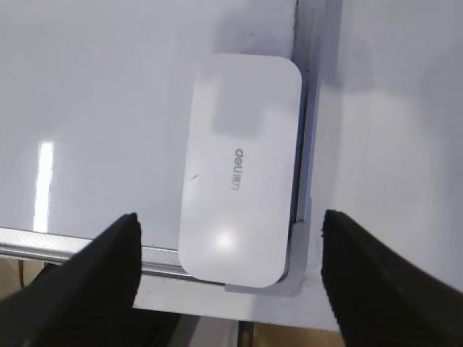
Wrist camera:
> Give the horizontal offset in the image from the fingertips to the eraser seen at column 239, row 170.
right: 7 millimetres
> I need the approach-axis distance from the fingertips to the blackboard seen at column 101, row 109.
140 millimetres
> Along the gripper's pointing direction, how far is the fingertip plane from the eraser seen at column 239, row 170?
88 millimetres
> L/R offset to the blackboard seen at column 101, row 109 from the tips?
left: 85 millimetres
> How far do you have to raise or lower the gripper, in its own frame, to point straight at the blackboard seen at column 101, row 109?
up: 4 millimetres
